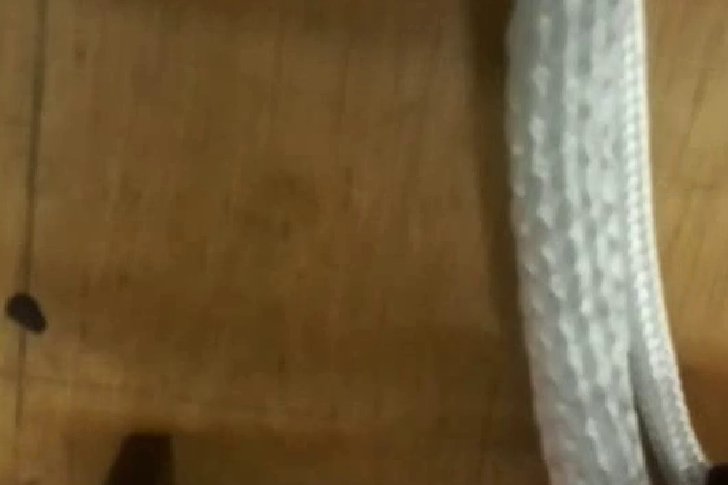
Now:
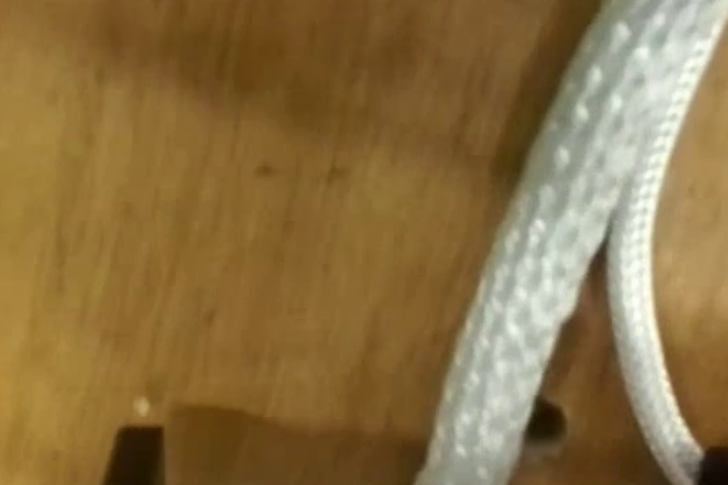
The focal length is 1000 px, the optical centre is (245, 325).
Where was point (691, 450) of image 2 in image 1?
moved
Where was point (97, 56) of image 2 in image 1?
out of view
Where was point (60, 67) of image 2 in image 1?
out of view
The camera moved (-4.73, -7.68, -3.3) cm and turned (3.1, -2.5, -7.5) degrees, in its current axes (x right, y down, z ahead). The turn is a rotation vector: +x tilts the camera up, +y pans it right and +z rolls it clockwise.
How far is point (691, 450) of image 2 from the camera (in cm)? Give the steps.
Same point in image 1: it moved, so can't triangulate
Estimated depth ≈ 15.7 cm
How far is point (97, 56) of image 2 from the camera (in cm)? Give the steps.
Same point in image 1: out of view, so can't triangulate
Estimated depth ≈ 15.2 cm
